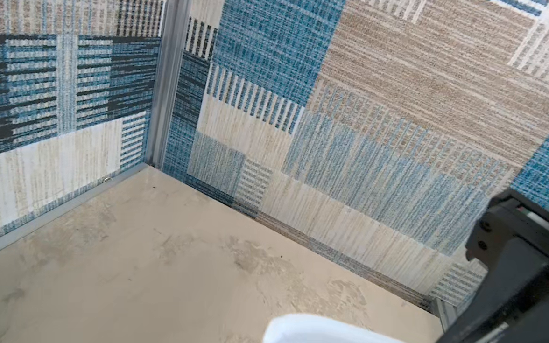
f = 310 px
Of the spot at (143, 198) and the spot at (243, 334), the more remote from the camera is the spot at (143, 198).
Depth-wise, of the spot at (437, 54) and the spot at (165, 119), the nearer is the spot at (437, 54).
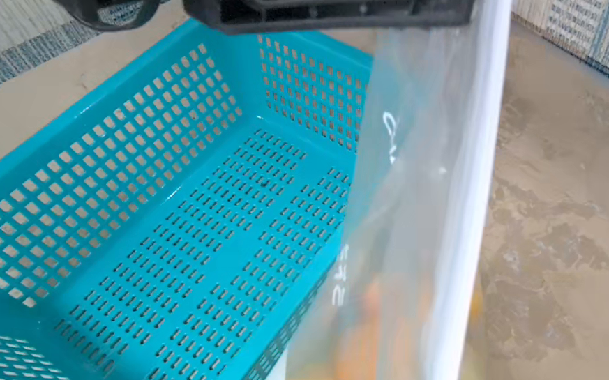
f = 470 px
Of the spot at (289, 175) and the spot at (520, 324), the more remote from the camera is the spot at (289, 175).
